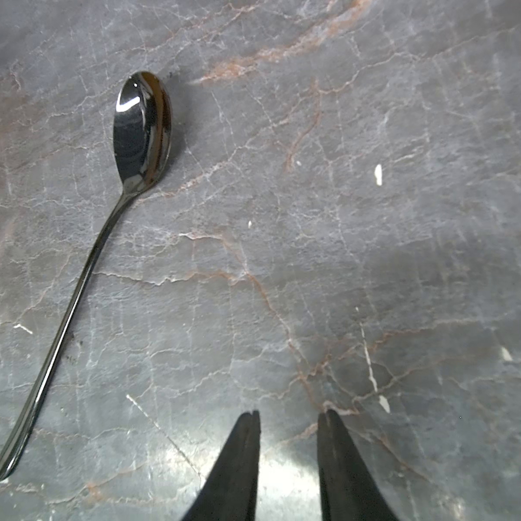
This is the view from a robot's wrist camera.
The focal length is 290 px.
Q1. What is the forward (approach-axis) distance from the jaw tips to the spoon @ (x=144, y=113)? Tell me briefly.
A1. Close to 90 millimetres.

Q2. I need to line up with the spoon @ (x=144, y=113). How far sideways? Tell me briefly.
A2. Roughly 70 millimetres left for the spoon @ (x=144, y=113).

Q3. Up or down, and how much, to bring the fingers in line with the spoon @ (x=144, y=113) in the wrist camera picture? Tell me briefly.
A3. Nudge it 84 millimetres up.

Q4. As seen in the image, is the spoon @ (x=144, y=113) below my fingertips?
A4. No.

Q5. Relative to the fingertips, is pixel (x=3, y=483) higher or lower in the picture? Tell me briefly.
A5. In the picture, pixel (x=3, y=483) appears lower than the fingertips.

